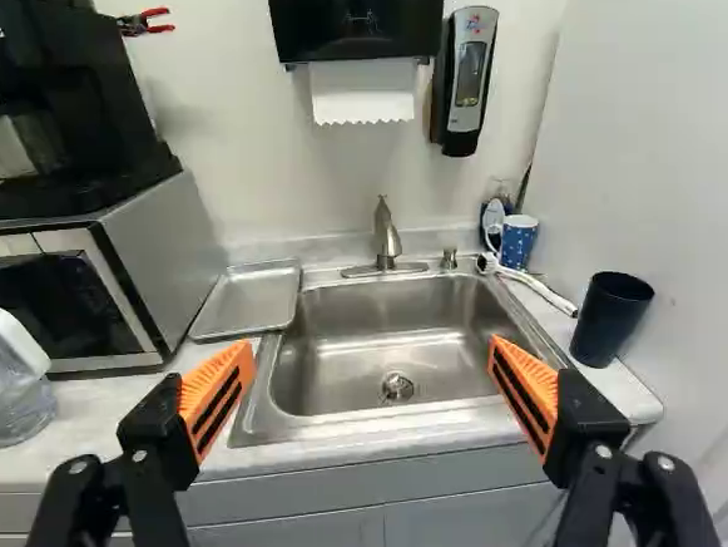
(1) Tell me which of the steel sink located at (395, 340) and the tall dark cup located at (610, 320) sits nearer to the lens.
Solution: the tall dark cup
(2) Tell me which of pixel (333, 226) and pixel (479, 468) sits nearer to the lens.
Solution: pixel (479, 468)
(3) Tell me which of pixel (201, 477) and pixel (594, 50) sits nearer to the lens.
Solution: pixel (201, 477)
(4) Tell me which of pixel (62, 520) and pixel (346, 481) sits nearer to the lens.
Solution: pixel (62, 520)
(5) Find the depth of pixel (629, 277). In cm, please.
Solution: approximately 49.9 cm
